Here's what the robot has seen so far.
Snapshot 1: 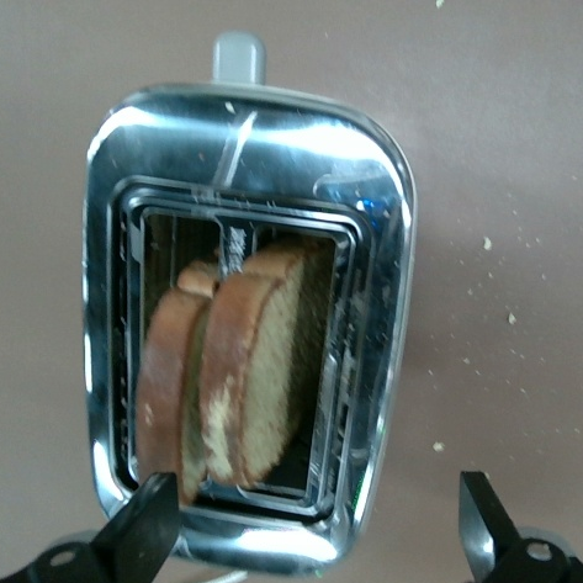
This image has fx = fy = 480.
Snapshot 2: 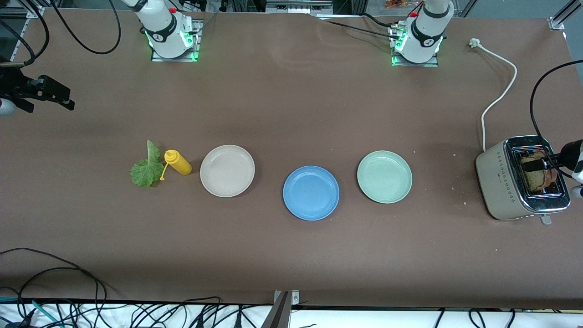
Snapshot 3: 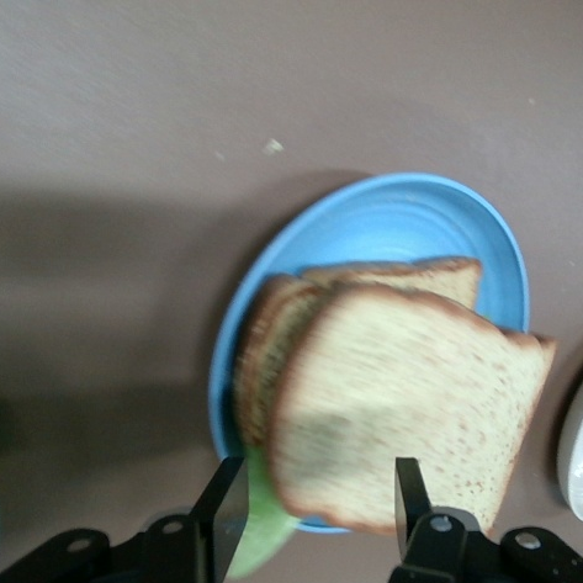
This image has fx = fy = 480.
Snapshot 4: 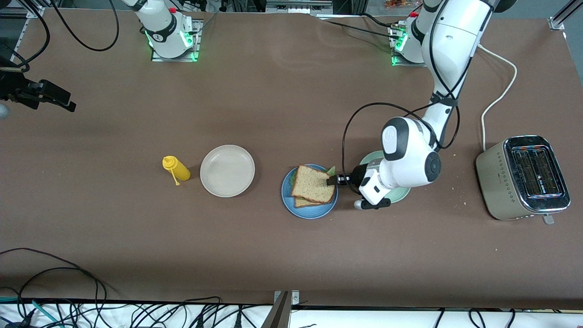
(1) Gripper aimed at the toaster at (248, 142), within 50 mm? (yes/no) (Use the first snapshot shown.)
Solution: No
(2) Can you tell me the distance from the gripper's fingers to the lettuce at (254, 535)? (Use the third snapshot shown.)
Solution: Looks like 67 mm.
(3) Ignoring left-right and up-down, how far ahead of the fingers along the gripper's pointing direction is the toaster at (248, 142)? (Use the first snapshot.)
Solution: Roughly 43 mm.
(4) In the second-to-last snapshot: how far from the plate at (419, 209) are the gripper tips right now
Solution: The fingertips are 152 mm from the plate at (419, 209).
